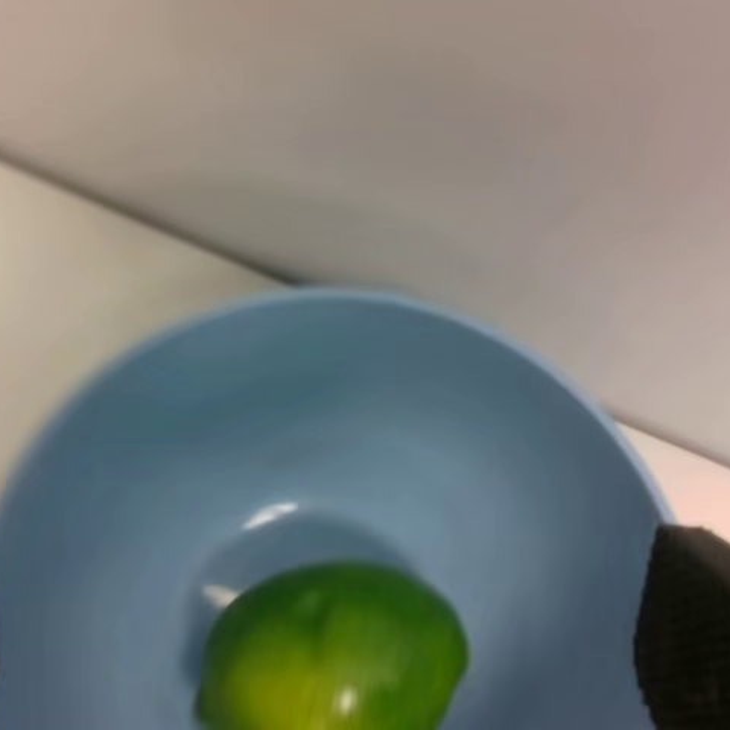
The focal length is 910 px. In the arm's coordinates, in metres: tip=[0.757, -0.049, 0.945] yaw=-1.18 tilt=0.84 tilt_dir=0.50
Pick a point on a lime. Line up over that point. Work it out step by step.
Lime: at (332, 647)
Where the gripper would land: (377, 706)
Gap right in the image ~ -0.011 m
Gap up in the image ~ 0.015 m
Image right, in the arm's axes = (cos(yaw), sin(yaw)) = (cos(-1.18), sin(-1.18)) = (0.381, -0.925)
Image up, in the arm's axes = (-sin(yaw), cos(yaw)) = (0.925, 0.381)
Move = gap right * image right + gap up * image up = -0.011 * (0.381, -0.925) + 0.015 * (0.925, 0.381) = (0.010, 0.016) m
Target = tip + move = (0.757, -0.049) + (0.010, 0.016) = (0.767, -0.033) m
Length of the move = sqrt(0.010**2 + 0.016**2) = 0.019 m
Lined up to begin with (within 0.02 m)? 0.019 < 0.02, so yes
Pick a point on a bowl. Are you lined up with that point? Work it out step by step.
Bowl: at (116, 457)
Where the gripper would land: (377, 706)
Gap right in the image ~ -0.081 m
Gap up in the image ~ 0.079 m
Image right, in the arm's axes = (cos(yaw), sin(yaw)) = (cos(-1.18), sin(-1.18)) = (0.381, -0.925)
Image up, in the arm's axes = (-sin(yaw), cos(yaw)) = (0.925, 0.381)
Move = gap right * image right + gap up * image up = -0.081 * (0.381, -0.925) + 0.079 * (0.925, 0.381) = (0.042, 0.105) m
Target = tip + move = (0.757, -0.049) + (0.042, 0.105) = (0.799, 0.056) m
Length of the move = sqrt(0.042**2 + 0.105**2) = 0.113 m
Lined up (within 0.02 m)? 0.113 >= 0.02, so no
